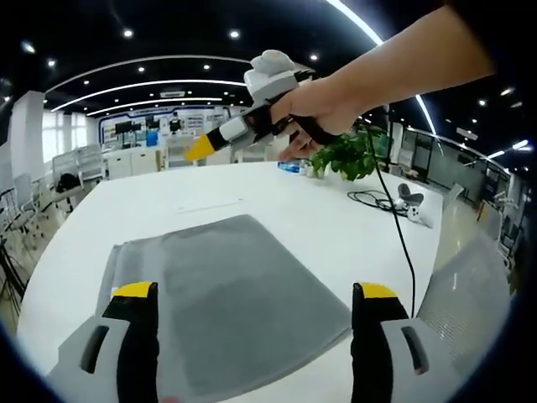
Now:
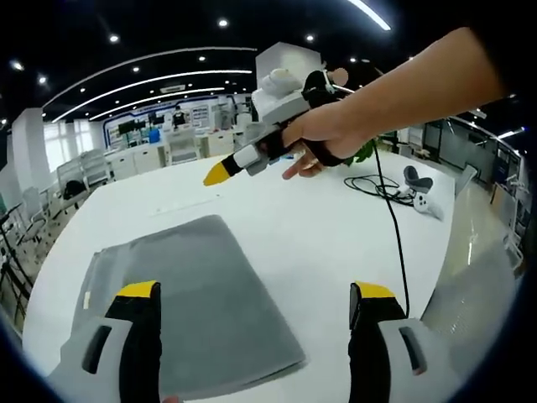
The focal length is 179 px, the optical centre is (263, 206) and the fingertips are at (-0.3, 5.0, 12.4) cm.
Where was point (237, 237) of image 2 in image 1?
[275, 235]
